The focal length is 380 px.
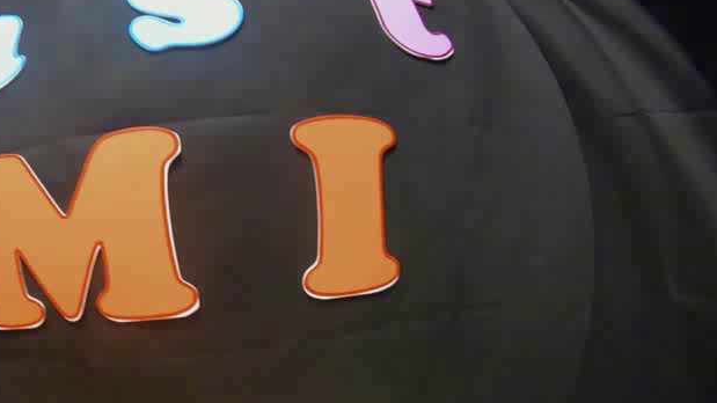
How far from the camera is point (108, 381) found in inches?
15.48

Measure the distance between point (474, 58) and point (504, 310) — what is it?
54.3 cm

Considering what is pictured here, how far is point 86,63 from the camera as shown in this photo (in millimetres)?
415

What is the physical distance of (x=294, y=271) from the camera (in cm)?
50.8

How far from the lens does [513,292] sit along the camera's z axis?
0.667 metres

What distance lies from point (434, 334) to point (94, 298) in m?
0.551

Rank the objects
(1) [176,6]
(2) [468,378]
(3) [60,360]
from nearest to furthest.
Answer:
(3) [60,360] → (1) [176,6] → (2) [468,378]

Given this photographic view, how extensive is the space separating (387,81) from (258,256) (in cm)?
38.2

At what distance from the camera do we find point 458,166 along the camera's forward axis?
24.88 inches

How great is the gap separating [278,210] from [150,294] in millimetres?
224

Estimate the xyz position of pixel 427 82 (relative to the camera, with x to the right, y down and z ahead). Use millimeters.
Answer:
(140, -237, 627)

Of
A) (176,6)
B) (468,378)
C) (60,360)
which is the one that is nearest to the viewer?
(60,360)

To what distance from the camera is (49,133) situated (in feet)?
1.267

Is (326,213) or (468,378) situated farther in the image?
(468,378)

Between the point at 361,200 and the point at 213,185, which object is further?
the point at 361,200

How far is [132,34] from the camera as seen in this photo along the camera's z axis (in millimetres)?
446

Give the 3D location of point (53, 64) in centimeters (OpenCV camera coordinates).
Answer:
(-41.1, -27.8, 39.5)

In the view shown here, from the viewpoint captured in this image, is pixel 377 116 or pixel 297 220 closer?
pixel 297 220

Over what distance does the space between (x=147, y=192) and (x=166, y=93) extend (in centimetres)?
16.8

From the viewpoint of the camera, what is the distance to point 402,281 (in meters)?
0.573

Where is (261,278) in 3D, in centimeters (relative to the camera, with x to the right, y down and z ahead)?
(-13.3, 12.0, 48.9)

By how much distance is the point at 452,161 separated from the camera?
2.060 feet

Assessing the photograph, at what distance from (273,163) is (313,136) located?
0.246 ft
